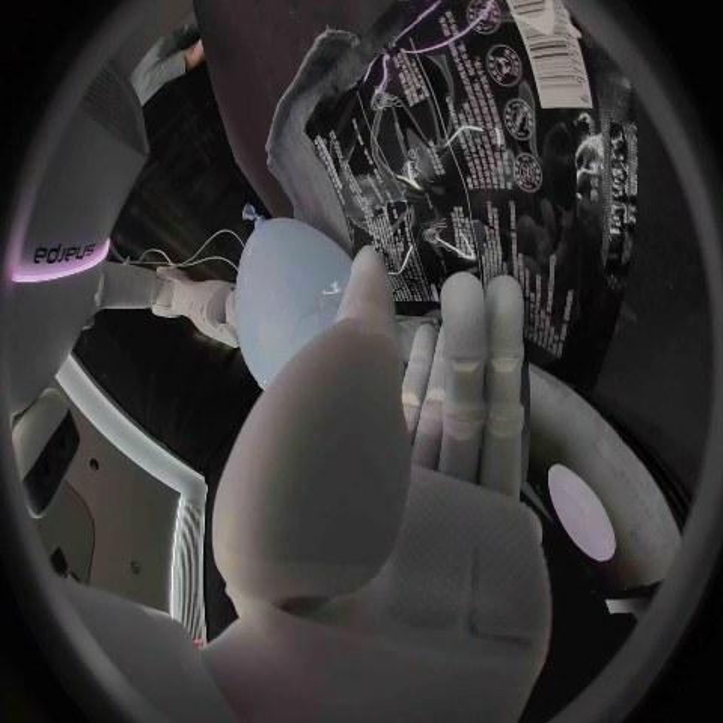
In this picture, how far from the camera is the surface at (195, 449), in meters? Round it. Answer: ~1.19 meters
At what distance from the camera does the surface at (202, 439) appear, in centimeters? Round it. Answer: ~121 centimeters
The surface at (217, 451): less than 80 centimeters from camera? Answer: No
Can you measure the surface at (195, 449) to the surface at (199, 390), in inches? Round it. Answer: ~16 inches
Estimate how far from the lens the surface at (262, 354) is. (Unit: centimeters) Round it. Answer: ~20 centimeters
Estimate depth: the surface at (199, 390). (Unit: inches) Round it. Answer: ~44 inches
